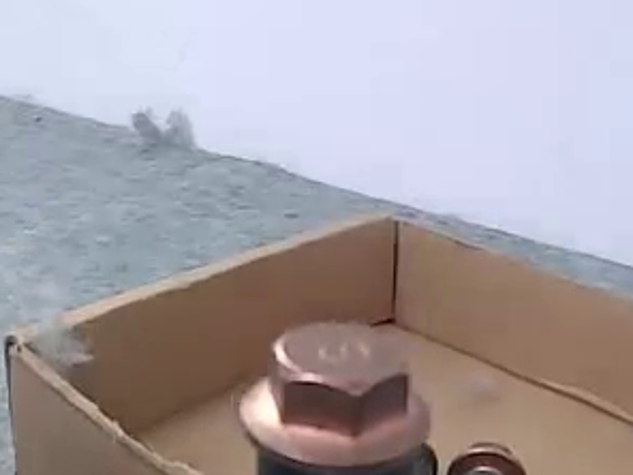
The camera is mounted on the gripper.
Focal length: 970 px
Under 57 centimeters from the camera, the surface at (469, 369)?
Yes

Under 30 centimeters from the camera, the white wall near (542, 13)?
No

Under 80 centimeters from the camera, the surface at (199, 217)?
Yes

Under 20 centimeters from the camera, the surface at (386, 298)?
No

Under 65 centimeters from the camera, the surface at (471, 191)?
Yes

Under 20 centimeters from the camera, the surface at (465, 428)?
No

